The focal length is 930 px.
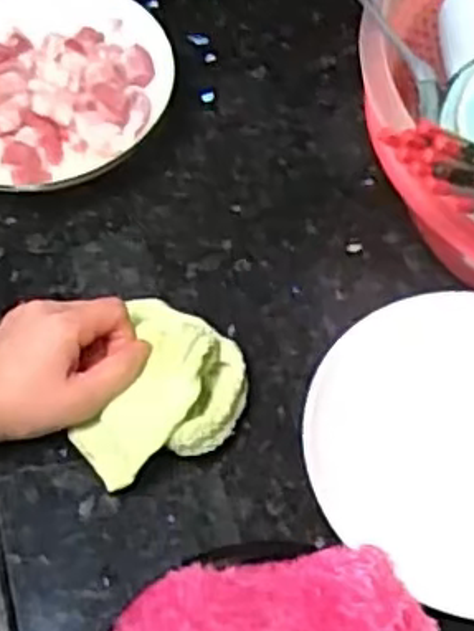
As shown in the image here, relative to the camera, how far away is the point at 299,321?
1.964 feet

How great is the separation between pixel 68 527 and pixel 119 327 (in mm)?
120

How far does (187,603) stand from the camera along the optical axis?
0.41 metres

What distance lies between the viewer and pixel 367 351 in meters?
0.53

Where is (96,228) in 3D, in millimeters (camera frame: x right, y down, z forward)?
(-97, -60, 635)

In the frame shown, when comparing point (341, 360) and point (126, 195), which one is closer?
point (341, 360)

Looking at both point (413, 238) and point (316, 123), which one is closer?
point (413, 238)

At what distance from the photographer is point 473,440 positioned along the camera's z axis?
0.51 metres

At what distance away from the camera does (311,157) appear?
0.67 m

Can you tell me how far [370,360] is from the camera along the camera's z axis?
0.52m

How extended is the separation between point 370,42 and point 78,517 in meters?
0.32

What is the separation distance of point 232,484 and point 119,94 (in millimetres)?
289

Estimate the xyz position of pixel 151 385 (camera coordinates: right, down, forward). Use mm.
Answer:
(-50, 40, 534)

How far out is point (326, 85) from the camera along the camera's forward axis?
0.69 metres

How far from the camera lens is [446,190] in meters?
0.44

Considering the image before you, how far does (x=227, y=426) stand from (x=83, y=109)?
25.4 centimetres

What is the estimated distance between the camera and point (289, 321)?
0.60 meters

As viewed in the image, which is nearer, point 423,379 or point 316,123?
point 423,379

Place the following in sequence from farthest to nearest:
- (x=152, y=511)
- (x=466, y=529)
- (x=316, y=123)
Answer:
1. (x=316, y=123)
2. (x=152, y=511)
3. (x=466, y=529)

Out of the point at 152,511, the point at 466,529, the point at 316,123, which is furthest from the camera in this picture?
the point at 316,123

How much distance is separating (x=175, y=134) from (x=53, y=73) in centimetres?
9.9

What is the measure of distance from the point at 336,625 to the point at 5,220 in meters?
0.35

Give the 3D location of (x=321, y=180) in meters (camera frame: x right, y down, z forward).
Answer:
(0.059, -0.095, 0.658)
